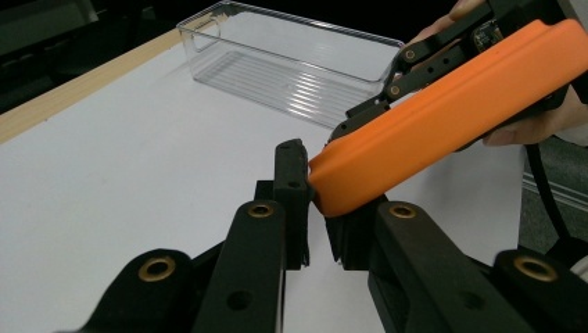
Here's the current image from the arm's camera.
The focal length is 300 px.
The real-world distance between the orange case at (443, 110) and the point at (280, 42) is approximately 38 cm.
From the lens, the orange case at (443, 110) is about 8 cm away.
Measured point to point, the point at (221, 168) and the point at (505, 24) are 25 cm apart.
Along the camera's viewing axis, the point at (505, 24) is 16 cm out.
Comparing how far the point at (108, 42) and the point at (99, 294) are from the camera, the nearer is the point at (99, 294).
